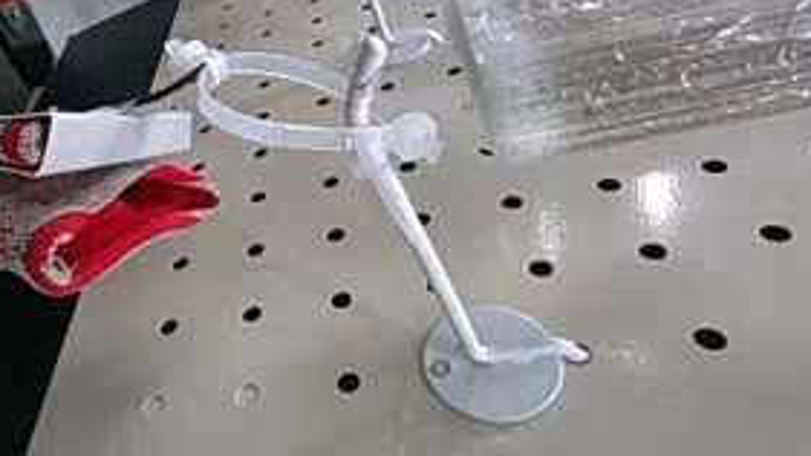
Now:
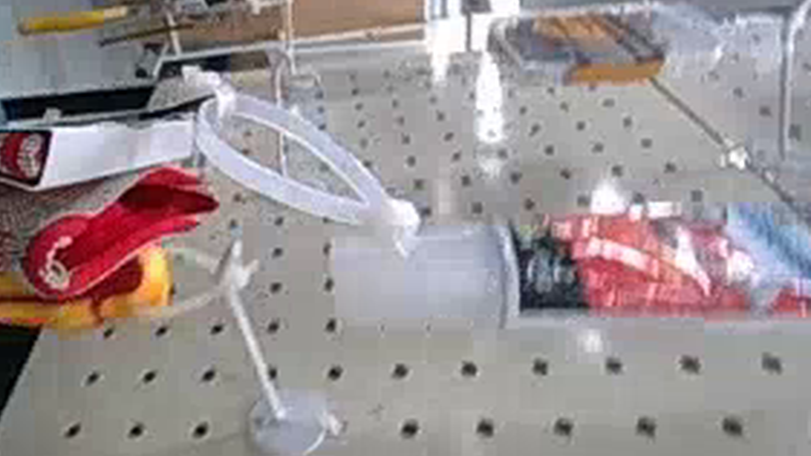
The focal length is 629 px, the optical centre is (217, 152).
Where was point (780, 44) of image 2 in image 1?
out of view
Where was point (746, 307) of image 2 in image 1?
out of view
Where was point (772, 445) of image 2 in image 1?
out of view
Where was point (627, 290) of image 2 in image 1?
out of view
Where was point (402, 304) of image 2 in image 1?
out of view
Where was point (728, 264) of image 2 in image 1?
out of view
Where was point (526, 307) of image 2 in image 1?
out of view
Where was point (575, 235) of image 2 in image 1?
out of view
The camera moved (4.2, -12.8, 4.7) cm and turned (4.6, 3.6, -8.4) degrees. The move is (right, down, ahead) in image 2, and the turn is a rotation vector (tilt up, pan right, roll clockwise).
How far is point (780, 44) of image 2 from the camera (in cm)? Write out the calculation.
Same point in image 1: out of view, so can't triangulate
Depth by eye ≈ 32.2 cm
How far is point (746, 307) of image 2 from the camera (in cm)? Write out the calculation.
Same point in image 1: out of view, so can't triangulate
Depth by eye ≈ 17.3 cm
